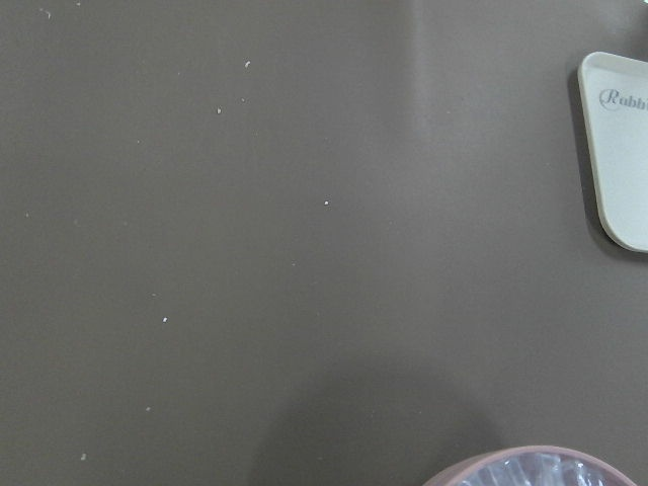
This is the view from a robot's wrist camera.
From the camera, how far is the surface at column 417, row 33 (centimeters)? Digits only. 44.4
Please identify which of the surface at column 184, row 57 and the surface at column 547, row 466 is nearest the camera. surface at column 547, row 466
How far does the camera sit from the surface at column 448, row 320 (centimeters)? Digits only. 36.6
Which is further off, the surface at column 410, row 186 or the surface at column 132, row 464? surface at column 410, row 186
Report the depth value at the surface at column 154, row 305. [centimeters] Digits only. 32.7
